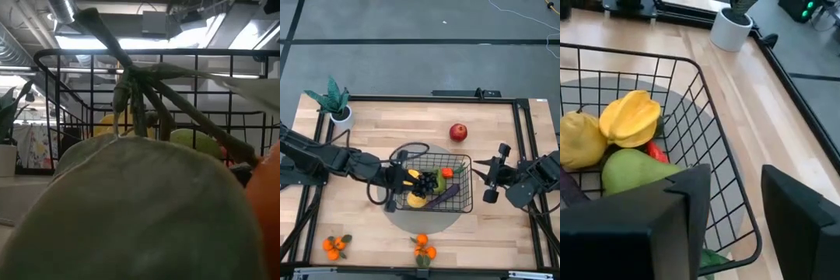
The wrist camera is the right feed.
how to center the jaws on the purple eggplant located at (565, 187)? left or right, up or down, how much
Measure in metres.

0.181 meters left, 0.102 meters down.

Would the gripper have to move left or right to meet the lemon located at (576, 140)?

Left.

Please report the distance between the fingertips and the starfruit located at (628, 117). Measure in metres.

~0.253 meters.

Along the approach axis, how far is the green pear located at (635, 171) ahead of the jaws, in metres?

~0.153 meters.

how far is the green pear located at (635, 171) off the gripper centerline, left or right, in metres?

0.094 meters left.

